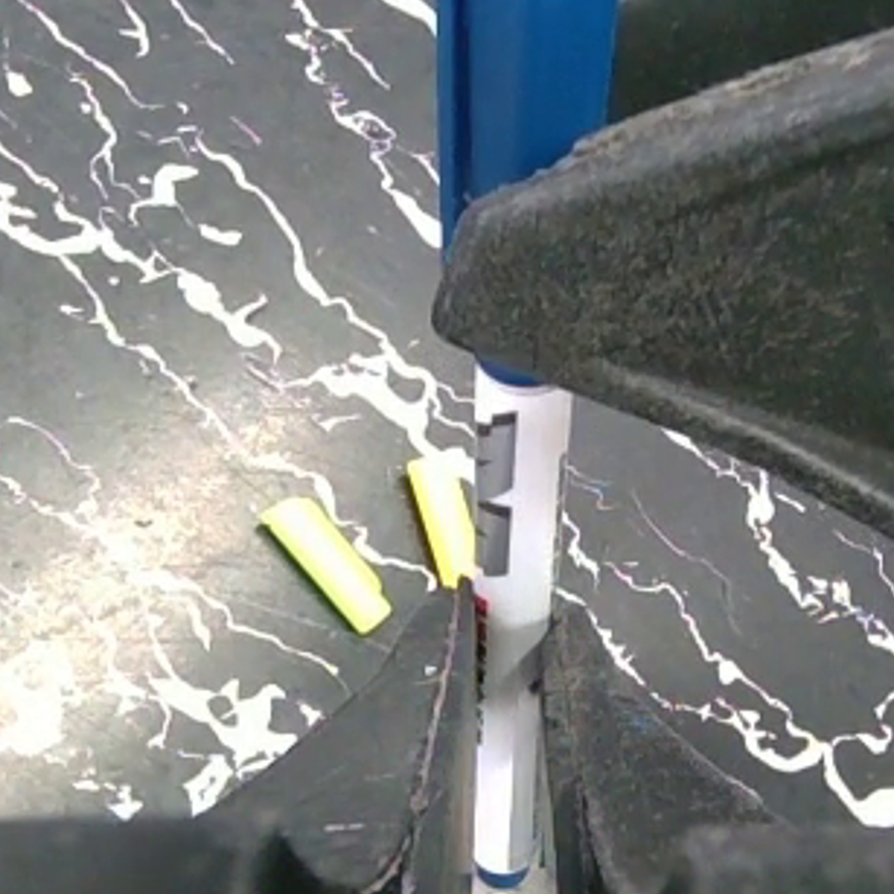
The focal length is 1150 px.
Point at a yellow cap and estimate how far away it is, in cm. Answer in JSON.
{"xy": [301, 522], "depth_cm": 30.5}
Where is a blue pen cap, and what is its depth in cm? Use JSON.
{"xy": [522, 4], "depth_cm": 8.7}
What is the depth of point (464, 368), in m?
0.346
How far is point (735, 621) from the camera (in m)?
0.360
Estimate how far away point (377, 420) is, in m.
0.331
